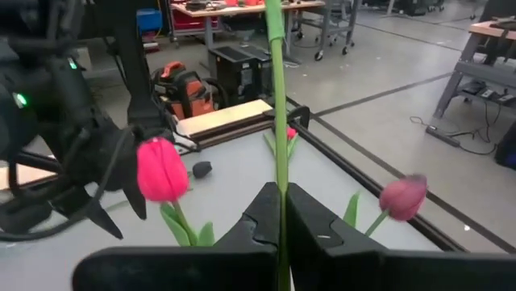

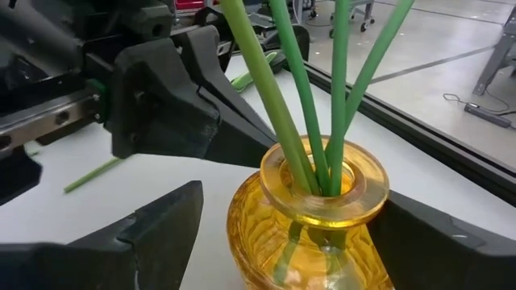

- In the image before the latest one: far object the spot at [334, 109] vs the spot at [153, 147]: The spot at [334, 109].
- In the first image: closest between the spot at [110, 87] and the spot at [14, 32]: The spot at [14, 32].
